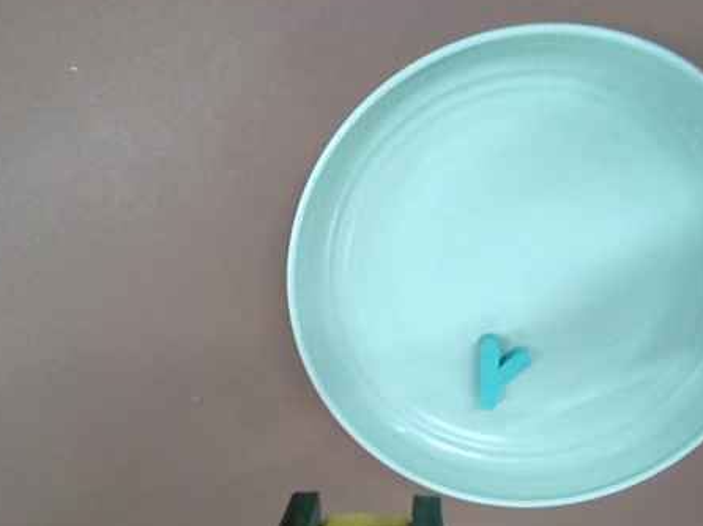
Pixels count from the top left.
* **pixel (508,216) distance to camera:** 25.1 cm.
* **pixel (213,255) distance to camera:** 27.9 cm.
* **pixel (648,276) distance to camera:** 24.7 cm.
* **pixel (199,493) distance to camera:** 31.2 cm.
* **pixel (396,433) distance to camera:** 26.9 cm.
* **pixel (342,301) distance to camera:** 26.3 cm.
